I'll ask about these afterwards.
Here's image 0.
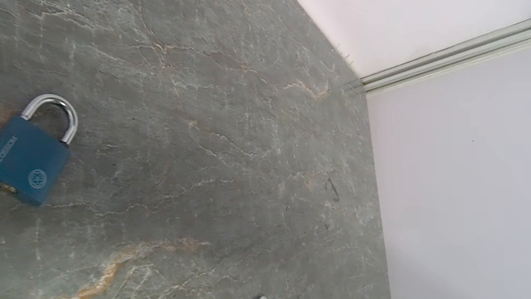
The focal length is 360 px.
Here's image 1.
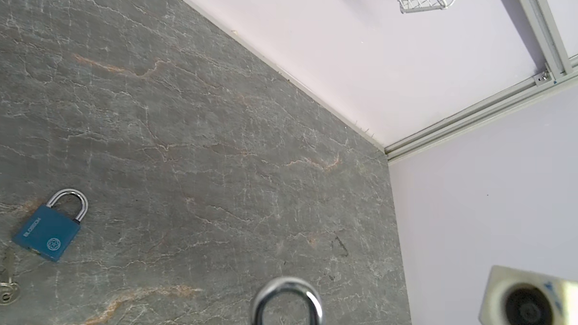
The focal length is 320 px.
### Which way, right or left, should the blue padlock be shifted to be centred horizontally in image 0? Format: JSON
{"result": "right"}

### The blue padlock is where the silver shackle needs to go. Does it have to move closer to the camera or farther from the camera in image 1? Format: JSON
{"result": "farther"}

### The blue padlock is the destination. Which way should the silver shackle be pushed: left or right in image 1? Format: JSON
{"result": "left"}

